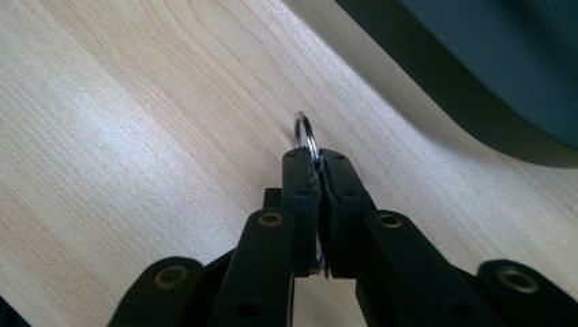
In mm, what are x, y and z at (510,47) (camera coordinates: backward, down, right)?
(-123, -49, 93)

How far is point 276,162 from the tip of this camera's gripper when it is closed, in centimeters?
1.8

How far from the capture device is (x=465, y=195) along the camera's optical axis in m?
0.124

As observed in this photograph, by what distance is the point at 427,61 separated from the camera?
10.7cm

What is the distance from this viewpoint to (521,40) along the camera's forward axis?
12.3 centimetres

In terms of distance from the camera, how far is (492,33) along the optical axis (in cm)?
12.3

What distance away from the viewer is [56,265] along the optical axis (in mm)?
118

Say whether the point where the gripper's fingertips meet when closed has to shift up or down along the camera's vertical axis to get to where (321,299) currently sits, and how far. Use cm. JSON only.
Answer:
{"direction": "down", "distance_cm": 4.9}

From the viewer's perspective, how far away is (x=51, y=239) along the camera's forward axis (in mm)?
118

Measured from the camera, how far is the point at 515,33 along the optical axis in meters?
0.123

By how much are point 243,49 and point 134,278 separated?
103mm

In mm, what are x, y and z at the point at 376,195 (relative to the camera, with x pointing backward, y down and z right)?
(-122, 13, 37)

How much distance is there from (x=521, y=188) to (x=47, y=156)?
0.197 metres

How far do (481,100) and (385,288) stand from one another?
0.077m

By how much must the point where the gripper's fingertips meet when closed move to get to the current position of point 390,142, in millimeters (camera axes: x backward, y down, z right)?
(-11, -15, 34)

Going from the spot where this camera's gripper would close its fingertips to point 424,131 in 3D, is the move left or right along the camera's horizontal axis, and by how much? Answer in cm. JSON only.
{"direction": "right", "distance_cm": 4.8}

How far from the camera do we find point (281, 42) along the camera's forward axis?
12.3 centimetres

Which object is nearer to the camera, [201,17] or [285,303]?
[285,303]

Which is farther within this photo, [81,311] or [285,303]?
[81,311]

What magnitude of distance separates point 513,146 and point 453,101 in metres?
0.029

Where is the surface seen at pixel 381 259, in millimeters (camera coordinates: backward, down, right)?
(-63, 21, 20)

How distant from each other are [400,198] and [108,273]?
0.402ft

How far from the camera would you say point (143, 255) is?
0.390 ft

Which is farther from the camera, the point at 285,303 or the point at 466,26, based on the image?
the point at 466,26
